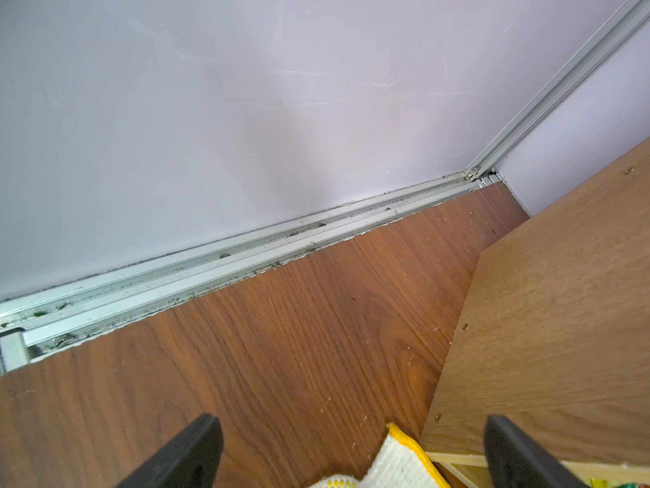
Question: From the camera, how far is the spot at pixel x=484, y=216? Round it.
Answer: Roughly 41 centimeters from the viewpoint.

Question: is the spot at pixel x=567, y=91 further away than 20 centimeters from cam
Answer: yes

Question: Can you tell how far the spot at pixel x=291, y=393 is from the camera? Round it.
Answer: The camera is 20 centimeters from the spot at pixel x=291, y=393.

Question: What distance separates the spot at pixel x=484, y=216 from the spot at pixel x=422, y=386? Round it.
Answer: About 29 centimeters apart.

